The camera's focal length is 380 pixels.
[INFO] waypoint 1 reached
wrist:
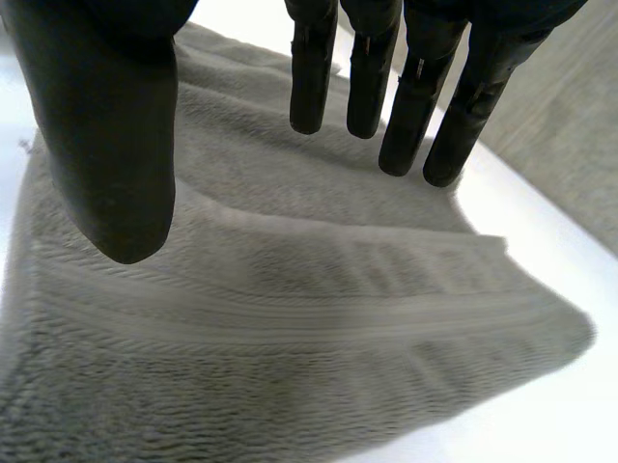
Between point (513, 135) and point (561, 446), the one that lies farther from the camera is point (513, 135).
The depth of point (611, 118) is 55.0 cm.
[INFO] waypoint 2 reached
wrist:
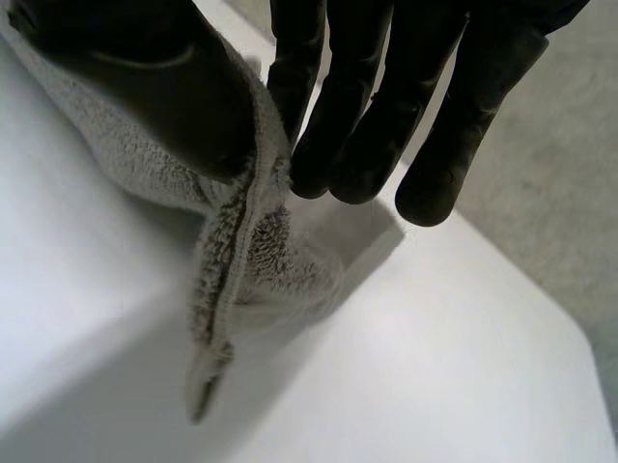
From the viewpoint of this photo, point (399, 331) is 36.8 cm away.
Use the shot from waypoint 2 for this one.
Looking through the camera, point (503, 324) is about 48.9 cm away.
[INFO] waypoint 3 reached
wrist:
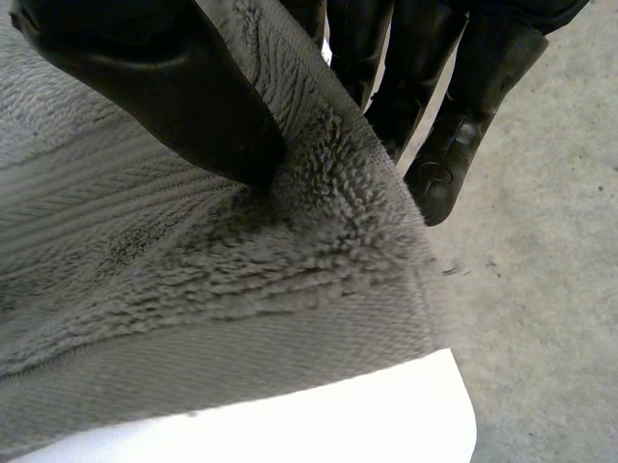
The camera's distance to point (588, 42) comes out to 45.9 cm.
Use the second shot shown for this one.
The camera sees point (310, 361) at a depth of 28.6 cm.
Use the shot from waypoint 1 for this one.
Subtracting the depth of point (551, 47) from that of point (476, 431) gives -31.5 cm.
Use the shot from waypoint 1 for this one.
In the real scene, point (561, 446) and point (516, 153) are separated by 49.5 cm, point to point.
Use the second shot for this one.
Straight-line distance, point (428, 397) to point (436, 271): 19.3 cm.
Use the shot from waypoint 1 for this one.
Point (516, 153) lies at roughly 65.0 cm from the camera.
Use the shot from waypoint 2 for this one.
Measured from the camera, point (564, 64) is 52.6 cm away.
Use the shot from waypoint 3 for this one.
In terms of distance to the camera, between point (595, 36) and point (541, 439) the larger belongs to point (541, 439).
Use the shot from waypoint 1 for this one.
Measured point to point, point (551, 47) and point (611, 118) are 14.1 cm apart.
